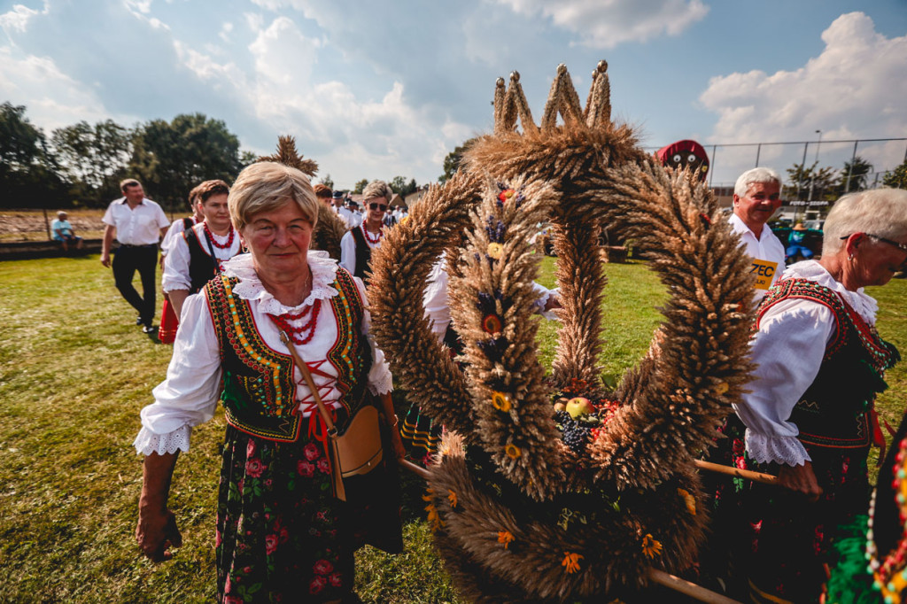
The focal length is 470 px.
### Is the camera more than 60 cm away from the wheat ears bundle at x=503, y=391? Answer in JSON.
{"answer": true}

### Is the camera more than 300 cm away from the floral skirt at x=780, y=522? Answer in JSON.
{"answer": false}

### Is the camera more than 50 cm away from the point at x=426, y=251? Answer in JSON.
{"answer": true}

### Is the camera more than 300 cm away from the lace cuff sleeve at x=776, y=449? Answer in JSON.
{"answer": false}

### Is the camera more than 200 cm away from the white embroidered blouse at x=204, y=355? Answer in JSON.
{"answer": false}

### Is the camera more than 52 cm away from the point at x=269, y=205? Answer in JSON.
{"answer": true}

